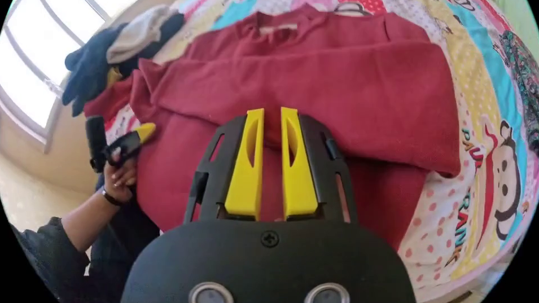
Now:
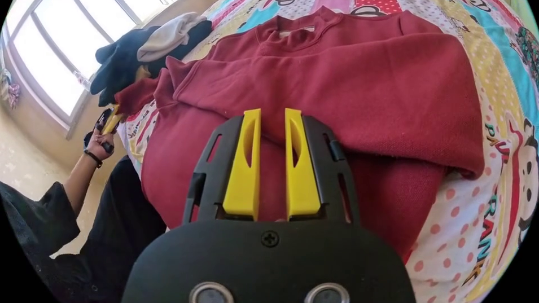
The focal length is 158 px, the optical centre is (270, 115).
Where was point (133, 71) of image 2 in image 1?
[104, 75]
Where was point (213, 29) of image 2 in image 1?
[186, 22]
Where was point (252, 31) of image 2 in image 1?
[231, 27]
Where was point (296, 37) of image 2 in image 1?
[278, 36]
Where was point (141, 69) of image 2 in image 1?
[112, 72]
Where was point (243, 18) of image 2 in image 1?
[218, 11]
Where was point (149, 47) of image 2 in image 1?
[119, 47]
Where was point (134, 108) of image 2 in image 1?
[108, 115]
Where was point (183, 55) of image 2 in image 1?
[154, 52]
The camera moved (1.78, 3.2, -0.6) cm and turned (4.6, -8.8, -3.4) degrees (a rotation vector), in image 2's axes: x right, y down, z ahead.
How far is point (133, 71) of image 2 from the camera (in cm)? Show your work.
Same point in image 1: (104, 75)
Lens distortion: too large to triangulate
Estimated depth ≈ 52.4 cm
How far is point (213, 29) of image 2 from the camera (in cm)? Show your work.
Same point in image 1: (186, 22)
Lens distortion: too large to triangulate
Estimated depth ≈ 69.5 cm
